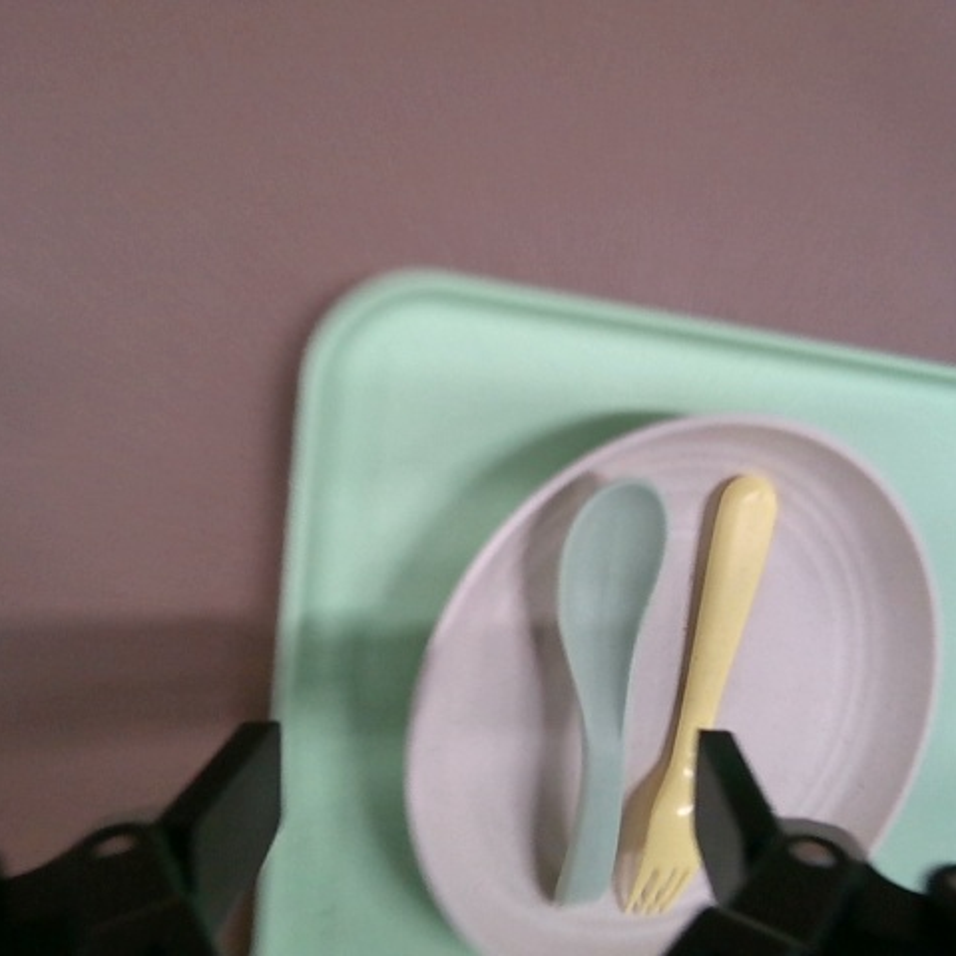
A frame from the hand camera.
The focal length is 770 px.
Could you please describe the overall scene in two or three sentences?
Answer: A pale pinkish plate holding a grey-green spoon and a yellow fork rests on a mint-green tray. The tray lies on a plain brownish-mauve surface. The dark jaws of a gripper are visible along the lower edge of the image.
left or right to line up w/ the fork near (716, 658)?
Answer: Should be right.
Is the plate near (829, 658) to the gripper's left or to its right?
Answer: Right!
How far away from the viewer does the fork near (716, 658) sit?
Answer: That's 24.7 cm.
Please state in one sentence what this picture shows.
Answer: The picture shows a gripper above a light-coloured plate with a spoon and a fork on it, set on a pale green tray.
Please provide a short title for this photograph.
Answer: Spoon and Fork on a Plate
